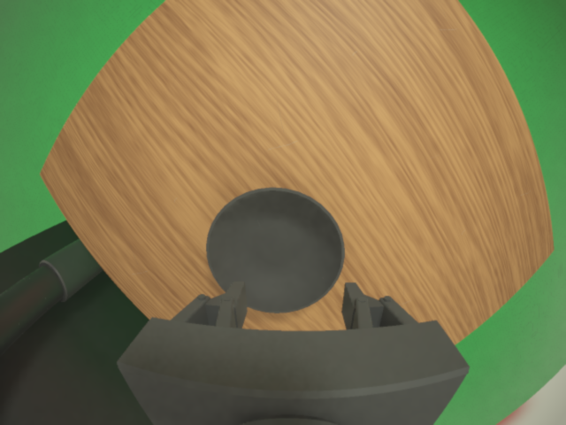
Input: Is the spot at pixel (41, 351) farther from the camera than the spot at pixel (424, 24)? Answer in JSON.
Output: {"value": true}
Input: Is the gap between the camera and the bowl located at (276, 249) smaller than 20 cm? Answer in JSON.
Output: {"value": false}
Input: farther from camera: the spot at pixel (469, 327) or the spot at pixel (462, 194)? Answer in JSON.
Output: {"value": "spot at pixel (469, 327)"}
